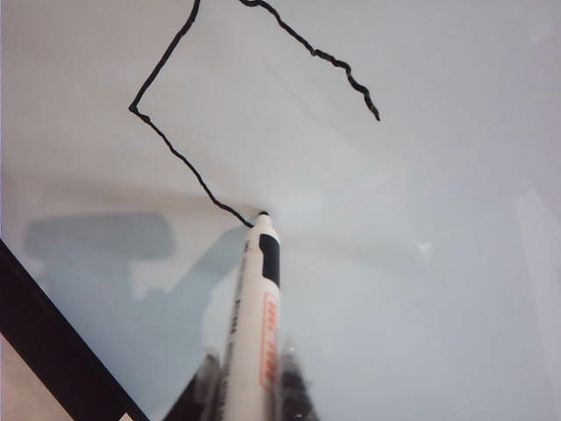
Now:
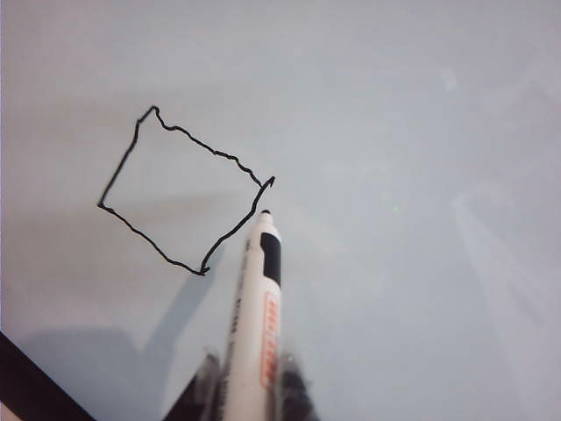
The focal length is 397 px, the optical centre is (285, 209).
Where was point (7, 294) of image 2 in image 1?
[13, 200]
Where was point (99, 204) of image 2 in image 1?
[131, 108]
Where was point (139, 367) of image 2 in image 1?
[160, 318]
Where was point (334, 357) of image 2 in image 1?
[421, 373]
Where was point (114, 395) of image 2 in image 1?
[127, 339]
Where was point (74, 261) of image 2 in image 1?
[94, 177]
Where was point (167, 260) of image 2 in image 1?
[214, 199]
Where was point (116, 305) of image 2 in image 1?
[140, 241]
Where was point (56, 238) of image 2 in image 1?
[73, 142]
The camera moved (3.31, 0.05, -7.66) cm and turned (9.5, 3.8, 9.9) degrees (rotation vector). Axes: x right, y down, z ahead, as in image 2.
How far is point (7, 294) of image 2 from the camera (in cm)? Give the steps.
Match in image 1: (13, 200)
Lens distortion: small
With the camera's turn undone = (13, 200) rotated by (-9.5, -3.8, -9.9) degrees = (-25, 320)
Parallax in x = -25 - 7 = -32 px
Pixels from centre = -25 - 285 = -310 px
Depth = (focal length * move right - pixels from centre * move ahead) / parallax = (397 * 3.31 - (-310) * (-7.66)) / (-32) = (1314.07 - 2374.6) / (-32) = -1060.53 / (-32) = 33.1 cm
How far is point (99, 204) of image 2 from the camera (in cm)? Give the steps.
Match in image 1: (131, 108)
Lens distortion: small
With the camera's turn undone = (131, 108) rotated by (-9.5, -3.8, -9.9) degrees = (94, 204)
Parallax in x = 94 - 99 = -5 px, too small to triangulate
Estimated depth ~ 27.0 cm
